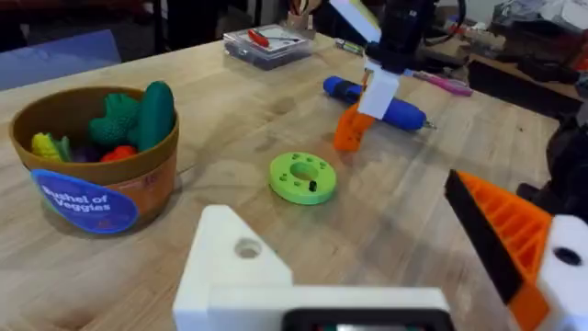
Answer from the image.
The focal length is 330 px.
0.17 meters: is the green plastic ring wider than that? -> nope
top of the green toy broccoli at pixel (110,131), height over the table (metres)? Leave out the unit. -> 0.101
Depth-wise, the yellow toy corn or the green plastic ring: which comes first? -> yellow toy corn
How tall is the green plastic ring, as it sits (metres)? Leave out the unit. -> 0.026
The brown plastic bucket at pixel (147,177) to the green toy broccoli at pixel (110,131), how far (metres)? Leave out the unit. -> 0.074
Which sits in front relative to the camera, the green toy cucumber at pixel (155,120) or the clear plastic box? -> green toy cucumber
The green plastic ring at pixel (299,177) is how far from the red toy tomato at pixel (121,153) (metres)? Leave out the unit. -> 0.215
